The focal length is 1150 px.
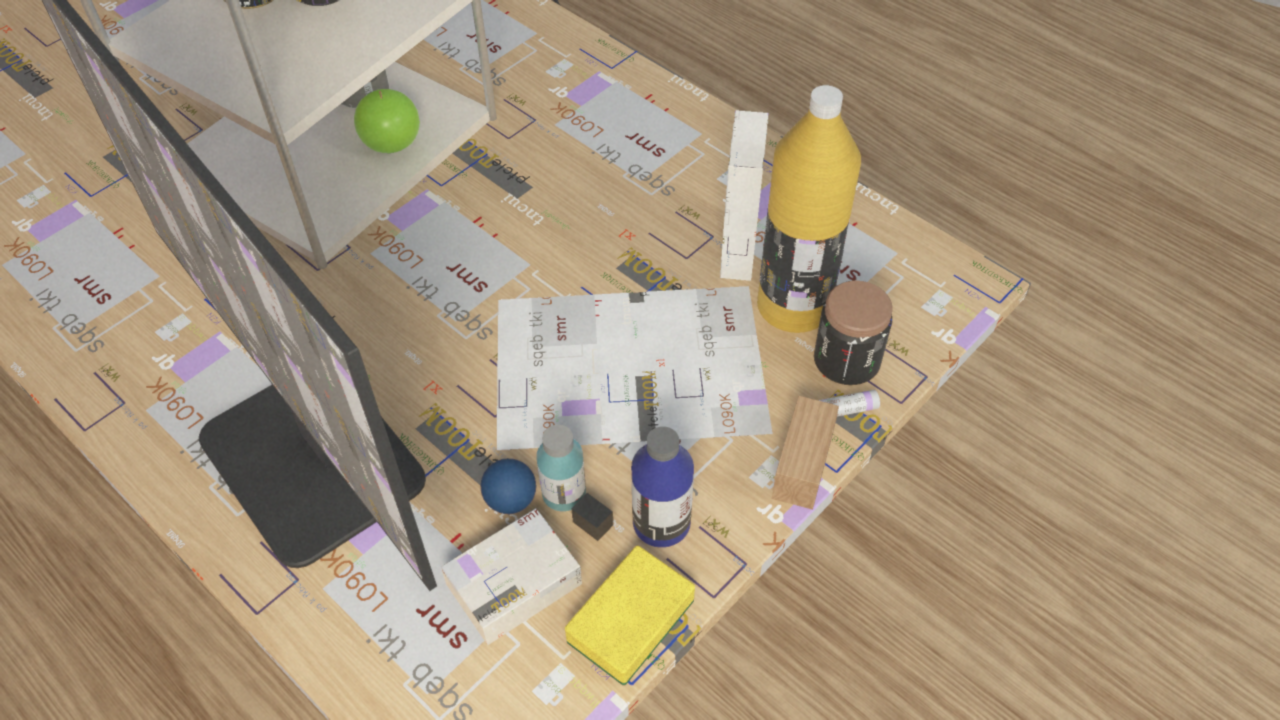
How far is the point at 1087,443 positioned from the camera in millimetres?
2289

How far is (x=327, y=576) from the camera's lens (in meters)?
1.147

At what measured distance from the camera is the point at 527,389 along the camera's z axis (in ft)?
4.206

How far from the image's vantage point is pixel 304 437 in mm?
1227

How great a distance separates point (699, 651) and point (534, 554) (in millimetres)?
996

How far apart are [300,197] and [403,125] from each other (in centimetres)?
20.3

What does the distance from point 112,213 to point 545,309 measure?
0.576 metres

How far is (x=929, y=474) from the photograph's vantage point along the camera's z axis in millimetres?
2249

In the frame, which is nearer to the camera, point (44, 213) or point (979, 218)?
point (44, 213)

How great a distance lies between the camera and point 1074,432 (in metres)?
2.305

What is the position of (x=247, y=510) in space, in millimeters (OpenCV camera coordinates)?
(-402, 154, 1181)

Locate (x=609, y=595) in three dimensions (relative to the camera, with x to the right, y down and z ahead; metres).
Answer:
(-0.029, 0.224, 1.096)

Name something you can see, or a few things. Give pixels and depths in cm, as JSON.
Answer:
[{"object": "block", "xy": [805, 452], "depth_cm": 116.9}, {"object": "monitor", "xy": [275, 337], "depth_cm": 93.8}]

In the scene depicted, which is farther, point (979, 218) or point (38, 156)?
point (979, 218)

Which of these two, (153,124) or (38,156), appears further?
(38,156)

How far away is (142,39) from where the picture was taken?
1.334 m

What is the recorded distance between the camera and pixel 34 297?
1.368 meters

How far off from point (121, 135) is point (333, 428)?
14.27 inches
